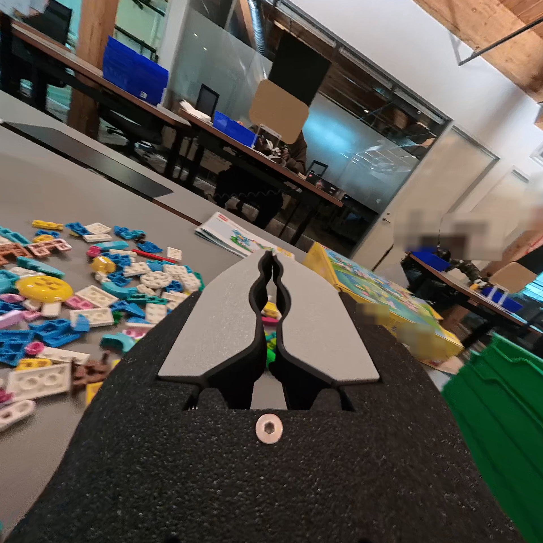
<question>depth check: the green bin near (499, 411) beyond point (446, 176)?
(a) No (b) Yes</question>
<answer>a</answer>
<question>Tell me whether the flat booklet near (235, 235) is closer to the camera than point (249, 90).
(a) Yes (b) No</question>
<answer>a</answer>
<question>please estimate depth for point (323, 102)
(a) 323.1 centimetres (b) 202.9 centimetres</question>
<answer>a</answer>
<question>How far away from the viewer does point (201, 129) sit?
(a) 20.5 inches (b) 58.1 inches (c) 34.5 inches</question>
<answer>b</answer>
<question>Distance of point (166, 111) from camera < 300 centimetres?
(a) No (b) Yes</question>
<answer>b</answer>
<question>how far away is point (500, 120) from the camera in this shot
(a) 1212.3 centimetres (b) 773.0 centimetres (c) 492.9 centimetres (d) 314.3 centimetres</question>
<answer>d</answer>
